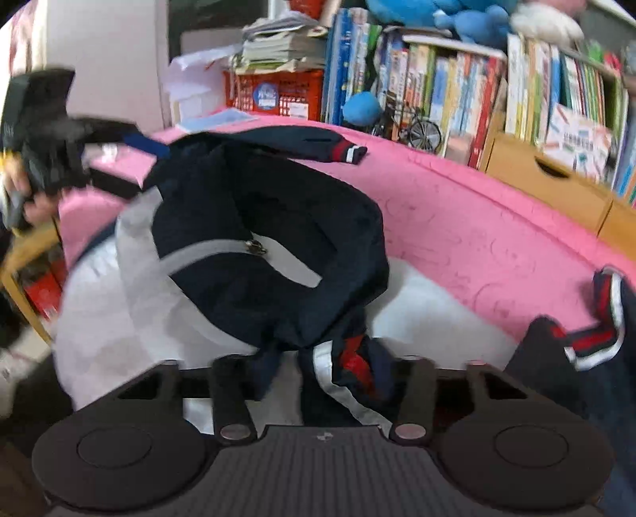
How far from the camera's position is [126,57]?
45.2 centimetres

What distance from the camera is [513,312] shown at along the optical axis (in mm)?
229

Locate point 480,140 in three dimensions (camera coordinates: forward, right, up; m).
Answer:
(0.430, 0.273, 0.234)

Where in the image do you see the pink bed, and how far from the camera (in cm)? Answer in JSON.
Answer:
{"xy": [477, 223], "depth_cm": 33.4}

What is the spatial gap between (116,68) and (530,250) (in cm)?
89.2

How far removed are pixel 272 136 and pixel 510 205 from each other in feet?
1.32

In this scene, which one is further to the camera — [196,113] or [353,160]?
[196,113]

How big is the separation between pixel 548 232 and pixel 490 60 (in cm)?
29.6

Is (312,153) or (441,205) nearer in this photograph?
(441,205)

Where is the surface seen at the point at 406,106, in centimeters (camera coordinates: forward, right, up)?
(51.0, 16.3, 33.5)

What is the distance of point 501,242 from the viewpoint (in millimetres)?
307

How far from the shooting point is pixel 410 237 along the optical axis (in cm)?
30.1

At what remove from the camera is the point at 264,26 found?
50.1cm

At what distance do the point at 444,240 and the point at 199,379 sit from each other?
286mm

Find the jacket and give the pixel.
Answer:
(278, 223)

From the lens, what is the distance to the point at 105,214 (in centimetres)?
31.7

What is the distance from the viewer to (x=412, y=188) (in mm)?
389

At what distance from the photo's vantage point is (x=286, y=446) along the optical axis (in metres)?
0.05
